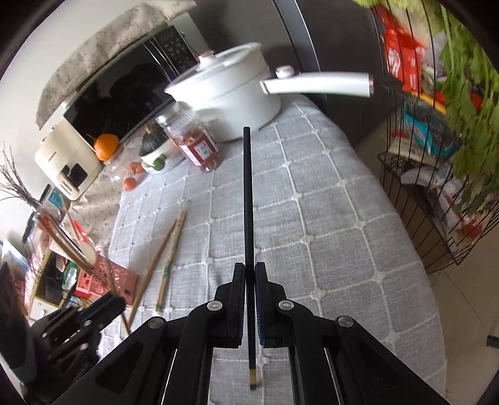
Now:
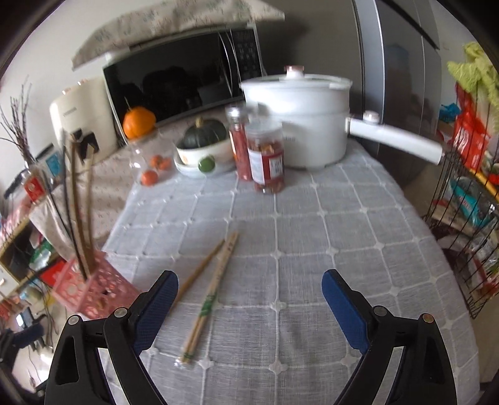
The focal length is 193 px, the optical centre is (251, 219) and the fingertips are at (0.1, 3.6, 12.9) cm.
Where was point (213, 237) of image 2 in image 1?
[171, 218]
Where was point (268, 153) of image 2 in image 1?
[191, 142]
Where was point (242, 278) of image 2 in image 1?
[187, 244]
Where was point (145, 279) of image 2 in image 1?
[135, 262]
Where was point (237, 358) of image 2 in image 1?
[184, 303]
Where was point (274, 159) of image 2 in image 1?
[198, 145]
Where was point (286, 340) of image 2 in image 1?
[212, 287]
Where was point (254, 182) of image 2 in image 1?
[197, 165]
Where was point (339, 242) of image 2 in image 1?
[258, 201]
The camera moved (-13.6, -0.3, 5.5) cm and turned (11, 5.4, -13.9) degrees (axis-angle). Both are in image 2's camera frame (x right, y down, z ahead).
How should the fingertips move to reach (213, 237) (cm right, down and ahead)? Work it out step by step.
Match in image 1: (171, 218)
Lens distortion: too large to triangulate
Depth by eye ≈ 28.0 cm
Right of the camera = (x − centre x) × depth ÷ focal length = (213 − 251) × 28.0 ÷ 193 = -5.5 cm
Down from the camera = (y − centre y) × depth ÷ focal length = (237 − 219) × 28.0 ÷ 193 = 2.6 cm
Offset = (right, down, depth) − fingertips = (-5.5, 2.6, 28.0) − (0.1, 3.6, 12.9) = (-5.6, -1.0, 15.1) cm
Between the fingers? no
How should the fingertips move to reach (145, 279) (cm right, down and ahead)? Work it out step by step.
Match in image 1: (135, 262)
Lens distortion: too large to triangulate
Depth by eye ≈ 24.0 cm
Right of the camera ≈ -15.4 cm
Down from the camera ≈ 8.7 cm
Offset = (right, down, depth) − fingertips = (-15.4, 8.7, 24.0) − (0.1, 3.6, 12.9) = (-15.5, 5.1, 11.1) cm
Between the fingers? no
